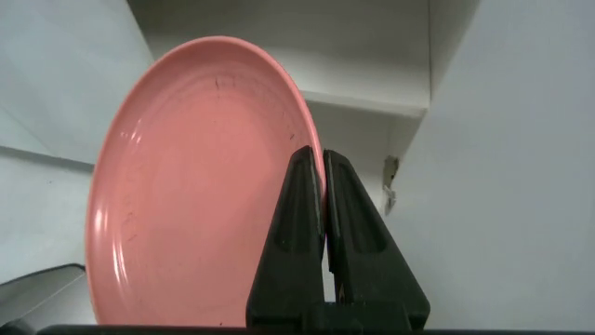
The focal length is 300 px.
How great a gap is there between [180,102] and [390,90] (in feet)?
1.04

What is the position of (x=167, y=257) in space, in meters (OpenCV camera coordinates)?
(-0.075, 0.053, 0.177)

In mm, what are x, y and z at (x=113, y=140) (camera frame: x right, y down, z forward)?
(-119, -17, 196)

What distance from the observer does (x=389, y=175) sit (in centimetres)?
58.7

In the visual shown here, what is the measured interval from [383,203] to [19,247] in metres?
0.85

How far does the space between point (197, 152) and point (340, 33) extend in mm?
399

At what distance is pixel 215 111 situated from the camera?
0.556 ft

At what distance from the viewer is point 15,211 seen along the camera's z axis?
2.534 ft

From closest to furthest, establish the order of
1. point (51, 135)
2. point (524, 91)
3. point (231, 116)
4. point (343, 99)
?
1. point (231, 116)
2. point (524, 91)
3. point (343, 99)
4. point (51, 135)

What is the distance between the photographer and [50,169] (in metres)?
0.85

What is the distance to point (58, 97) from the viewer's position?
521 millimetres

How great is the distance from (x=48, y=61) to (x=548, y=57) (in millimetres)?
604

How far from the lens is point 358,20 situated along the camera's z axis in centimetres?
51.0

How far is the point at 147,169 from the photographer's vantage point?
0.19 m

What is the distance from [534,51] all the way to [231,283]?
26.6 cm

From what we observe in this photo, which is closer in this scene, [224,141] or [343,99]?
[224,141]

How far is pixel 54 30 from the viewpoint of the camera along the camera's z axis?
39.9 centimetres

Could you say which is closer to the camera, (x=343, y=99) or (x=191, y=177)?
(x=191, y=177)

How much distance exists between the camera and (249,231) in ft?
0.50

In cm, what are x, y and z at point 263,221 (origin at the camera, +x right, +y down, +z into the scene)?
(-1.6, 2.7, 14.9)

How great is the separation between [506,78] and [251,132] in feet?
0.78

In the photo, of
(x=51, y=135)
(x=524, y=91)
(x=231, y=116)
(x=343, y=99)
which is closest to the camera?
(x=231, y=116)
